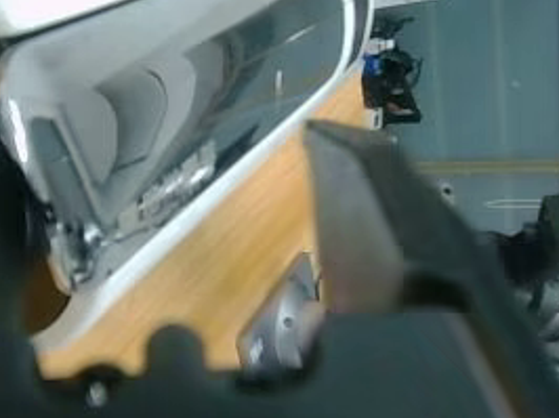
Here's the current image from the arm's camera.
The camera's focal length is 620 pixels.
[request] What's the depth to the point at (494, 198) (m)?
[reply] 3.106 m
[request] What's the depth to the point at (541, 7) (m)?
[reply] 2.696 m
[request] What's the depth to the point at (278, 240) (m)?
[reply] 0.735 m
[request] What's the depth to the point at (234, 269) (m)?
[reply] 0.633 m
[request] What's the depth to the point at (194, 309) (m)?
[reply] 0.565 m
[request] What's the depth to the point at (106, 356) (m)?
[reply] 0.449 m
